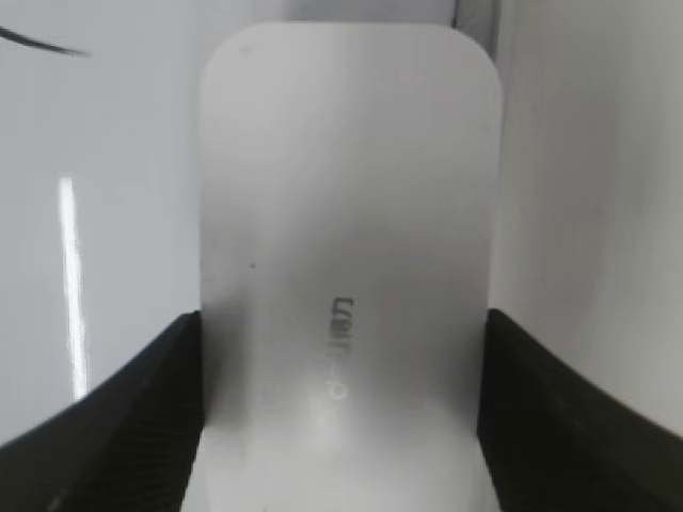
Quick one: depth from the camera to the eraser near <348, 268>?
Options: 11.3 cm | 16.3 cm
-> 11.3 cm
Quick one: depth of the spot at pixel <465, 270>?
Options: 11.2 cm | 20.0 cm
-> 11.2 cm
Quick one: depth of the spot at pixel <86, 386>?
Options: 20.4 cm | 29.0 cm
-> 20.4 cm
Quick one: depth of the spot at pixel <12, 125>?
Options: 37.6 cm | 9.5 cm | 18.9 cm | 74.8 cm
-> 18.9 cm
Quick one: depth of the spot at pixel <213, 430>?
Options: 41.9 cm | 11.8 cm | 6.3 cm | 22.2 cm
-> 11.8 cm
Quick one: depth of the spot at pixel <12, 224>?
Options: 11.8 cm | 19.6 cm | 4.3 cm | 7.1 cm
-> 19.6 cm
